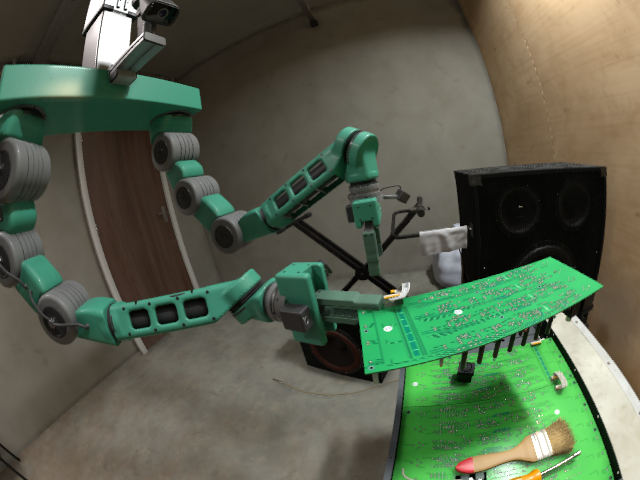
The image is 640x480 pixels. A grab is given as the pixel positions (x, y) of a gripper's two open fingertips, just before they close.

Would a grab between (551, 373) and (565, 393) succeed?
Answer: Yes

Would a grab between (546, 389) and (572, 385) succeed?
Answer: Yes

